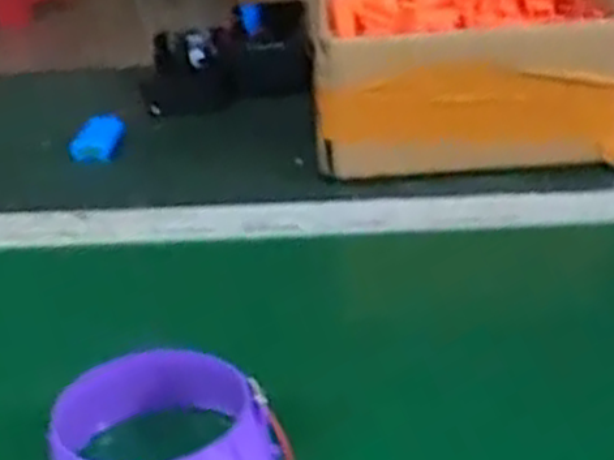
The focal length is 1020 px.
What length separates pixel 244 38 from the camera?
1.204 metres

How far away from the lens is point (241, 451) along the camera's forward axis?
22.43 inches

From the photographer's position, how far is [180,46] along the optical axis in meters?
1.165

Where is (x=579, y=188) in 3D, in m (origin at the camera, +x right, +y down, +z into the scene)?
(0.235, -0.035, 0.887)

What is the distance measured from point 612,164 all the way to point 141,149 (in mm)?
464

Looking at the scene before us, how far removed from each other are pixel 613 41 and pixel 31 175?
22.81 inches

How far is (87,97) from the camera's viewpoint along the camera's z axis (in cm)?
119.5

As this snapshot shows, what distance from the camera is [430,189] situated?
36.00 inches

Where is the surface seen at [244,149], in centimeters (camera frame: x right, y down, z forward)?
(-6.1, -7.8, 100.8)

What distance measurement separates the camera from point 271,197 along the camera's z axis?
3.095ft

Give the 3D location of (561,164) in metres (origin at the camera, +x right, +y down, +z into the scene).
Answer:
(0.223, -0.056, 0.907)

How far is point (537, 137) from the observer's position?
895 mm

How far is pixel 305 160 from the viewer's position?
0.963 metres

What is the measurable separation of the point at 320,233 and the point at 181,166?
0.724 ft

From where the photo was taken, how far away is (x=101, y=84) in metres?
1.227

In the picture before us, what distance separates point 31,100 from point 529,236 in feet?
2.075
